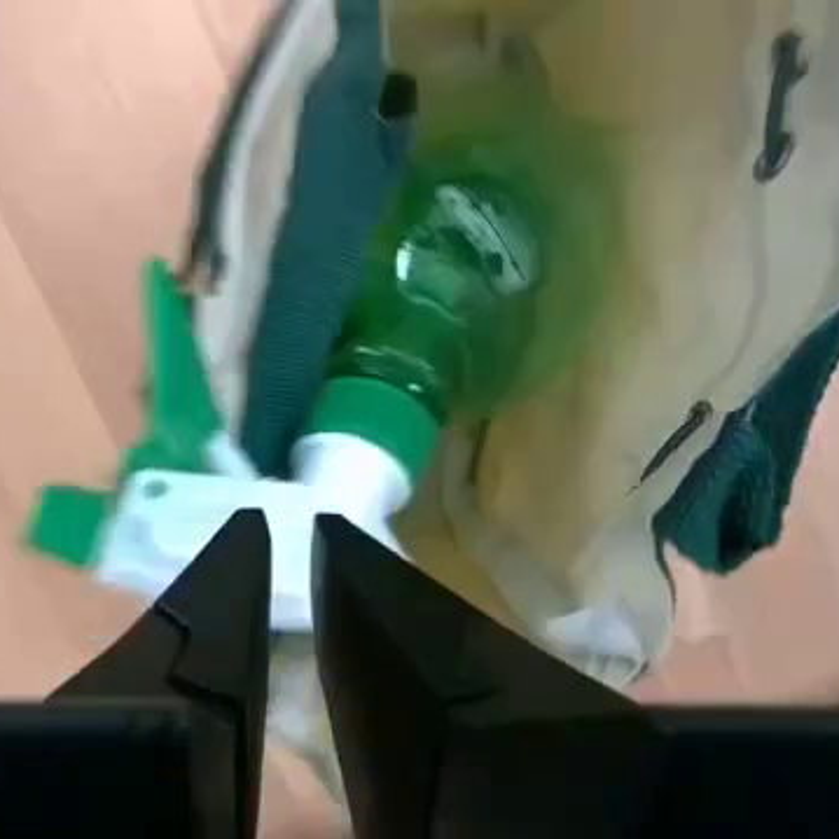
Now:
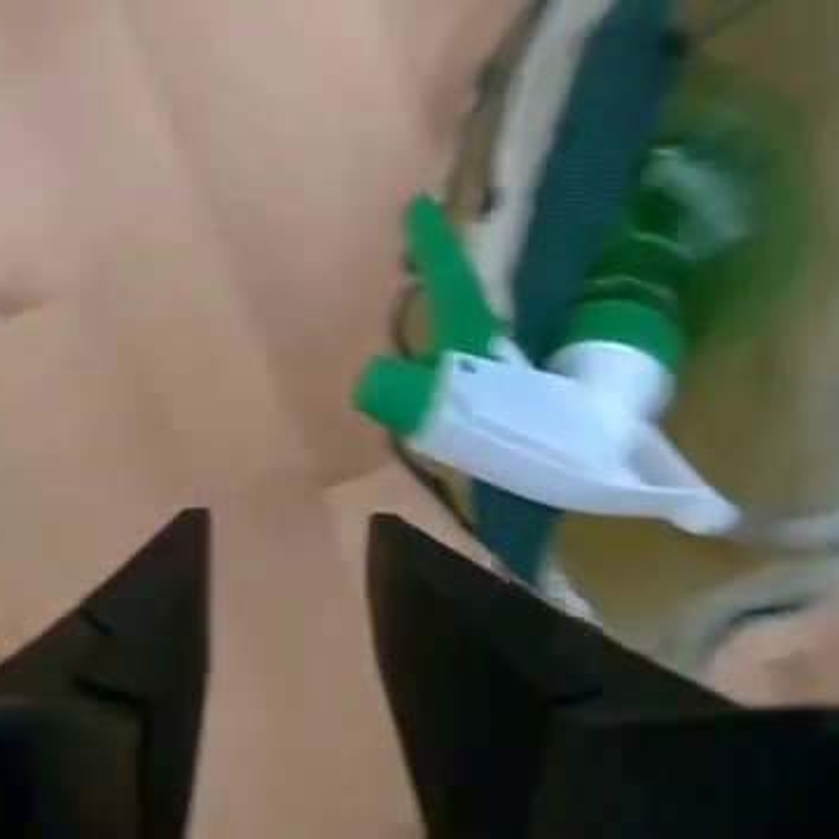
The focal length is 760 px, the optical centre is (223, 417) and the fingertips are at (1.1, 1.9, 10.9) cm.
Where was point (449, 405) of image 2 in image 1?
[124, 538]
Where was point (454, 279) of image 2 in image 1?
[179, 361]
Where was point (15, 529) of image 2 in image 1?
out of view
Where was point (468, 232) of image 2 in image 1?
[199, 303]
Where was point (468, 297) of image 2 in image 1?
[192, 384]
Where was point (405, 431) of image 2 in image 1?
[80, 563]
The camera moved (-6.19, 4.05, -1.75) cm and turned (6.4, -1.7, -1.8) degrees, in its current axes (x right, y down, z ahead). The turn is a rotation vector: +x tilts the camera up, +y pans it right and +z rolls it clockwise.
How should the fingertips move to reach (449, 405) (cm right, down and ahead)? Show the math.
In image 1: (124, 538)
Lens distortion: small
Corrected for the turn = (124, 538) rotated by (-6.4, 1.7, 1.8) degrees = (140, 623)
Parallax in x = 140 - 449 = -309 px
Pixels from centre = 140 - 223 = -83 px
Depth = (focal length * move right - pixels from centre * move ahead) / parallax = (760 * (-6.19) - (-83) * (-1.75)) / (-309) = (-4704.4 - 145.25) / (-309) = -4849.65 / (-309) = 15.7 cm
Right of the camera = (x - centre x) * depth / focal length = (449 - 223) * 15.7 / 760 = 4.7 cm
Down from the camera = (y - centre y) * depth / focal length = (405 - 417) * 15.7 / 760 = -0.2 cm
From the fingertips = (right, down, depth) - fingertips = (4.7, -0.2, 15.7) - (1.1, 1.9, 10.9) = (3.6, -2.1, 4.8) cm
If I closed now, would that point be between the fingertips? no
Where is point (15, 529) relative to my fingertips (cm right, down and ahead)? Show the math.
In image 1: out of view, so can't triangulate
Depth by eye: about 31.5 cm
Right of the camera = (x - centre x) * depth / focal length = (15 - 223) * 31.5 / 760 = -8.6 cm
Down from the camera = (y - centre y) * depth / focal length = (529 - 417) * 31.5 / 760 = 4.6 cm
From the fingertips = (right, down, depth) - fingertips = (-8.6, 4.6, 31.5) - (1.1, 1.9, 10.9) = (-9.7, 2.7, 20.6) cm
If I closed now, would that point be between the fingertips? no
